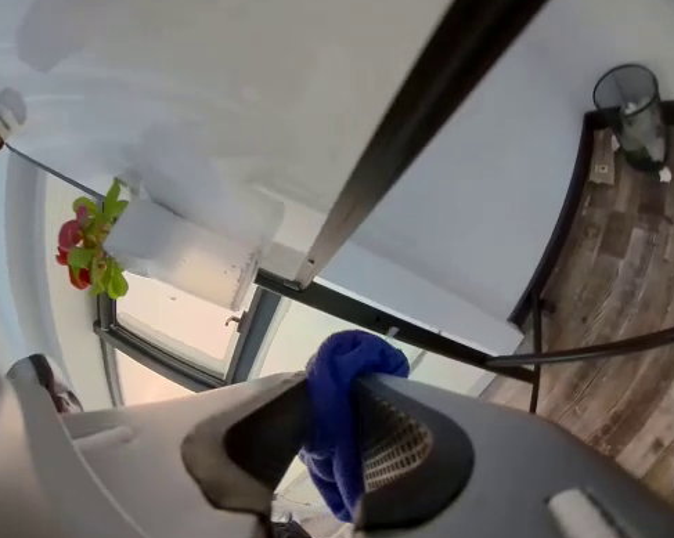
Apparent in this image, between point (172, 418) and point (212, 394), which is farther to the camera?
point (212, 394)

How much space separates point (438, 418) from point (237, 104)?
0.14 metres

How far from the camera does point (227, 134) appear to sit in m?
0.09

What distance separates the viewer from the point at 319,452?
3.64 inches

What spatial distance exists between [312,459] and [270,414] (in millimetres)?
60

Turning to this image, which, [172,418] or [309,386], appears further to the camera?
[309,386]

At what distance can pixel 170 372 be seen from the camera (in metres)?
0.94

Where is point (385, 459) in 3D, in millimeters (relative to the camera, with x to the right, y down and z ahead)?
(22, 82, 71)

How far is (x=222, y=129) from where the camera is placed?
0.08m

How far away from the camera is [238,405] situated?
0.06 metres

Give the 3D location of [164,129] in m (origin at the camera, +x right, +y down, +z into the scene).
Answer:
(-0.101, -0.083, 0.087)

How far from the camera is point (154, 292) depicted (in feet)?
3.25

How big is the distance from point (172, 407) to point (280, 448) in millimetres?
53

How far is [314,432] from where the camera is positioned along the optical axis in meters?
0.10

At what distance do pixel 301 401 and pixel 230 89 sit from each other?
146 millimetres

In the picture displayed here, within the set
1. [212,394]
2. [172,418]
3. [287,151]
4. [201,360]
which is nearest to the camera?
[172,418]

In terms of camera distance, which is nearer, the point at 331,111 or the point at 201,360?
the point at 331,111

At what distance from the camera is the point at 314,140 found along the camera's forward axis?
3.22 inches

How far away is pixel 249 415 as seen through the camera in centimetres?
5.9

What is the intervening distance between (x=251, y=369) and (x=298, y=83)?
1093 mm

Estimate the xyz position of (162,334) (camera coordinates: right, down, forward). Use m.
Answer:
(-1.038, 0.394, 0.996)

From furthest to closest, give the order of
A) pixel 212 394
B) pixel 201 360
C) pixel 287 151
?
1. pixel 201 360
2. pixel 287 151
3. pixel 212 394

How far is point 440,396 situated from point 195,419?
8.7cm
